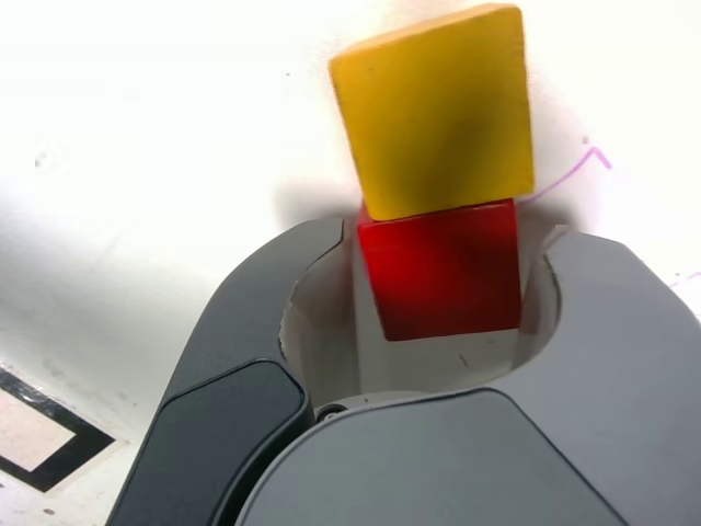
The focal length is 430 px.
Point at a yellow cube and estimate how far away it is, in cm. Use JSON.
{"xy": [432, 93], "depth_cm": 9.4}
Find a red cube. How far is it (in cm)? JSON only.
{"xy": [441, 267], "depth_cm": 11.4}
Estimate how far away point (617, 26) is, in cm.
11.5
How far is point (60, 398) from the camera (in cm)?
23.6
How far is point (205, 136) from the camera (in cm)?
14.6
